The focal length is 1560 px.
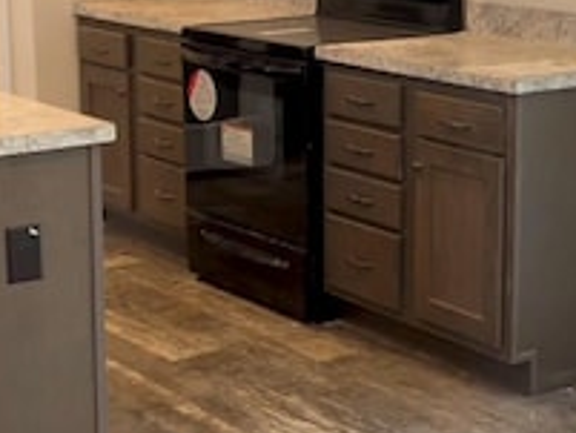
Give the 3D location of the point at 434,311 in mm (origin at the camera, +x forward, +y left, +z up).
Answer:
(4490, -421, -272)

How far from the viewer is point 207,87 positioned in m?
5.30

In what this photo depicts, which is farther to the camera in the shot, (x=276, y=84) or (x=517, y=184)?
(x=276, y=84)

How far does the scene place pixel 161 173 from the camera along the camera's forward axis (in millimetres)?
5830

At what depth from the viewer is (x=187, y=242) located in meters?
5.70

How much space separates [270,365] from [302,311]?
0.42 metres

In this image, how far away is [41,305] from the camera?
338 cm

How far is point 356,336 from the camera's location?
4.87 meters

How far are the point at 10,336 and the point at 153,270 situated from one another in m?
2.37

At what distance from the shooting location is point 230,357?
15.5ft

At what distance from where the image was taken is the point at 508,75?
4.13 meters

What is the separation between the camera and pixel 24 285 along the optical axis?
131 inches

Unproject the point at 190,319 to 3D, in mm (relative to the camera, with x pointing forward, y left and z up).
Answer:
(5099, 311, -331)

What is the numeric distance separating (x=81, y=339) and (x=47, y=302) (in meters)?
0.12

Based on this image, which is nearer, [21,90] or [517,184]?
[517,184]

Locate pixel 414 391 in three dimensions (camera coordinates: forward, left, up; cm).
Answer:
(438, -35, -49)

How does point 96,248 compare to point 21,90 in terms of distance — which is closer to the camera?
point 96,248

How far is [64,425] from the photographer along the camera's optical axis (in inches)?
137

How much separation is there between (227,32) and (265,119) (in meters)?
0.36

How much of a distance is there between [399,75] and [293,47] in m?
0.52

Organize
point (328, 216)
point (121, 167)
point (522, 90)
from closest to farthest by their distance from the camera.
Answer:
point (522, 90), point (328, 216), point (121, 167)

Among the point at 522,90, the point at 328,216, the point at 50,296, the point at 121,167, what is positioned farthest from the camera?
the point at 121,167

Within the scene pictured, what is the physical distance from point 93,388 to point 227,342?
139 centimetres
